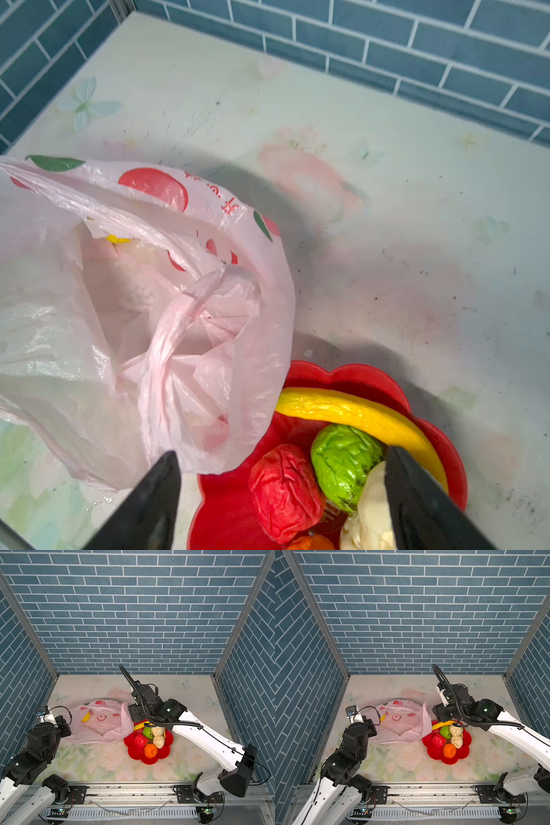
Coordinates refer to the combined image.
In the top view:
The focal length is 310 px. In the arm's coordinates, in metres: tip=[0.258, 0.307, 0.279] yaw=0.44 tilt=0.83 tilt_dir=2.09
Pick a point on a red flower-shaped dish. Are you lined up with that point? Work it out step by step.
Red flower-shaped dish: pixel (355, 376)
Spot straight below the gripper: (296, 426)
Gap right in the picture ≈ 0.062 m
Gap up in the picture ≈ 0.046 m
Picture right, in the arm's axes = (cos(yaw), sin(yaw)) = (cos(0.44), sin(0.44)) = (0.905, 0.426)
Picture up, in the arm's axes = (-sin(yaw), cos(yaw)) = (-0.426, 0.905)
Move = gap right × picture right + gap up × picture up = 0.062 × (0.905, 0.426) + 0.046 × (-0.426, 0.905) = (0.037, 0.068) m
Target = tip + move = (0.258, 0.307) + (0.037, 0.068) = (0.295, 0.375) m
Distance to move = √(0.037² + 0.068²) = 0.077 m
Lined up (within 0.02 m)? 0.077 ≥ 0.02, so no
